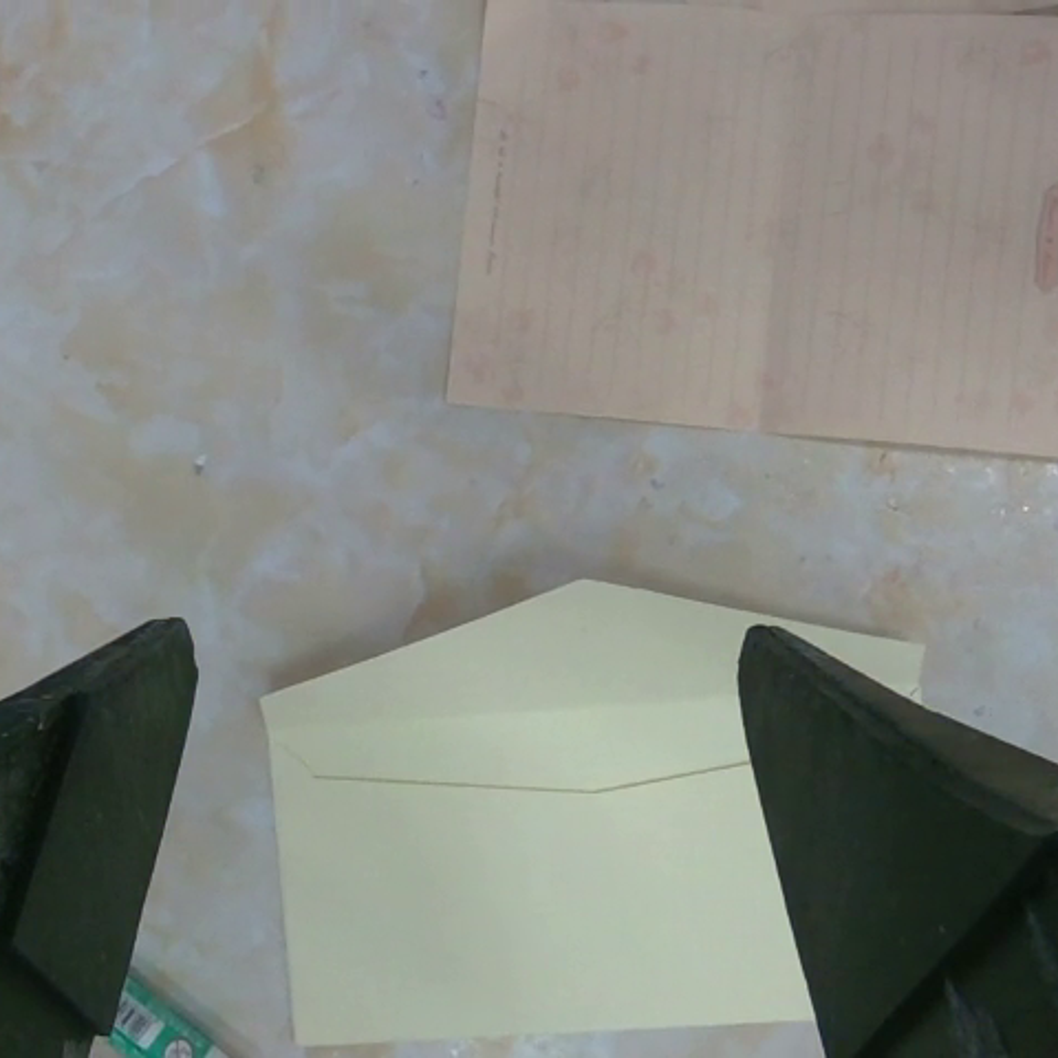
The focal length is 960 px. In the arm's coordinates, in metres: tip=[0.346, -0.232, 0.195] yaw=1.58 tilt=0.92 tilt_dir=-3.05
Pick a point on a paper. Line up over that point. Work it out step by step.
Paper: pixel (790, 232)
Spot straight below the gripper: (506, 614)
Gap right in the picture ≈ 0.092 m
Gap up in the picture ≈ 0.127 m
Picture right, in the arm's axes = (cos(yaw), sin(yaw)) = (cos(1.58), sin(1.58)) = (-0.009, 1.000)
Picture up, in the arm's axes = (-sin(yaw), cos(yaw)) = (-1.000, -0.009)
Move = gap right * picture right + gap up * picture up = 0.092 * (-0.009, 1.000) + 0.127 * (-1.000, -0.009) = (-0.128, 0.091) m
New position = tip + move = (0.346, -0.232) + (-0.128, 0.091) = (0.218, -0.141) m
Distance to move = sqrt((-0.128)^2 + 0.091^2) = 0.157 m
Lined up before moving (within 0.02 m)? 0.157 >= 0.02, so no
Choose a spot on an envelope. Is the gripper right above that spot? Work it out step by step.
Envelope: pixel (530, 887)
Spot straight below the gripper: (506, 614)
Gap right in the picture ≈ 0.006 m
Gap up in the picture ≈ -0.093 m
Picture right, in the arm's axes = (cos(yaw), sin(yaw)) = (cos(1.58), sin(1.58)) = (-0.009, 1.000)
Picture up, in the arm's axes = (-sin(yaw), cos(yaw)) = (-1.000, -0.009)
Move = gap right * picture right + gap up * picture up = 0.006 * (-0.009, 1.000) + (-0.093) * (-1.000, -0.009) = (0.093, 0.007) m
New position = tip + move = (0.346, -0.232) + (0.093, 0.007) = (0.439, -0.225) m
Distance to move = sqrt(0.093^2 + 0.007^2) = 0.093 m
Lined up (within 0.02 m)? 0.093 >= 0.02, so no
